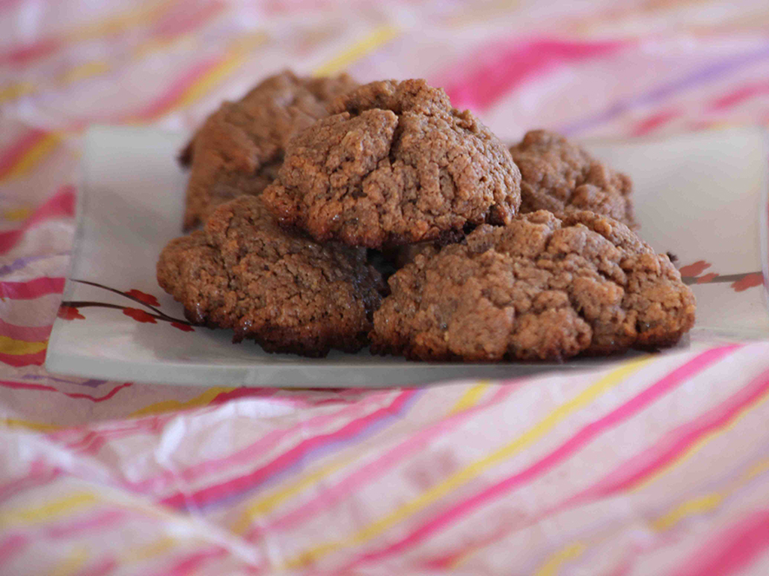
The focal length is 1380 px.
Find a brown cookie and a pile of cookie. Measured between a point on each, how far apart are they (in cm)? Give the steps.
Brown cookie: at (533, 293), depth ≈ 26.4 cm
Pile of cookie: at (411, 235), depth ≈ 27.0 cm
Difference in the image plane ≈ 2.6 cm
Depth difference = 27.0 - 26.4 = 0.6 cm
Total distance = √(difference in the image plane² + depth difference²) = √(2.6² + 0.6²) = 2.7 cm
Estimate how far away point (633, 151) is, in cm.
34.1
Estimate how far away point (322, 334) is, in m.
0.277
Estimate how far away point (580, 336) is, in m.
0.264
